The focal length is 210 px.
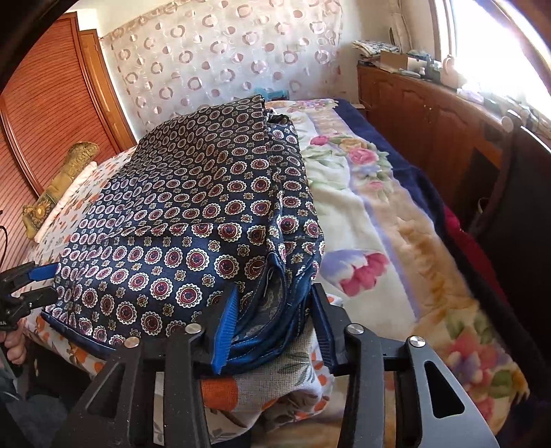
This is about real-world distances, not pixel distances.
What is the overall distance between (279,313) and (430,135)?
4.340 feet

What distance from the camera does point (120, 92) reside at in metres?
1.416

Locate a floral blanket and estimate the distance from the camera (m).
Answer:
(396,224), 0.444 m

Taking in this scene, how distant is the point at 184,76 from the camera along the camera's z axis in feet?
4.845

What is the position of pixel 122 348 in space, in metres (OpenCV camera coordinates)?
(-0.058, 0.044, 0.056)

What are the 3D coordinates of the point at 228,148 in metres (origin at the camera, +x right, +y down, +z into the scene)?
(-0.052, -0.093, 0.216)

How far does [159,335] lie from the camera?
0.324ft

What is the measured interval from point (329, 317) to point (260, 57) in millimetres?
2117

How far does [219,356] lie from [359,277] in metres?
0.363

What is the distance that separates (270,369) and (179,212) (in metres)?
0.143

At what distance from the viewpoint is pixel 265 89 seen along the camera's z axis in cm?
166.9

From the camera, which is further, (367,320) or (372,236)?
(372,236)

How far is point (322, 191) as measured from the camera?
542 millimetres

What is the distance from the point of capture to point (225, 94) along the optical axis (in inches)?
66.30

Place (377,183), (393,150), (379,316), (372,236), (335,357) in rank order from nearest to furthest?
(335,357)
(379,316)
(372,236)
(377,183)
(393,150)

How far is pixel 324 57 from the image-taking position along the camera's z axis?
54.71 inches

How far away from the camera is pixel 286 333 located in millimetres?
100

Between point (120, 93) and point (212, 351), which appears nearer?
point (212, 351)
